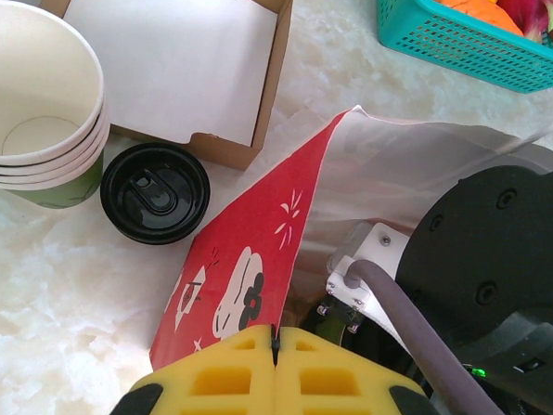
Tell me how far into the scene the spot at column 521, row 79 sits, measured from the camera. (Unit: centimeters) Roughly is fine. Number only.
53
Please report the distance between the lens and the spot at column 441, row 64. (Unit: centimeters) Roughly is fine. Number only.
52
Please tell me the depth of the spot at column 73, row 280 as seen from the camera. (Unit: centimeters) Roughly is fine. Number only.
30
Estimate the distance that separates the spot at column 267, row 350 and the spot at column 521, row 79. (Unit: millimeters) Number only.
610
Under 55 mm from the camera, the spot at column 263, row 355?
Nope.
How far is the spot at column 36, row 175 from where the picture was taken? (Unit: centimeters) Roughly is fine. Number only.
20
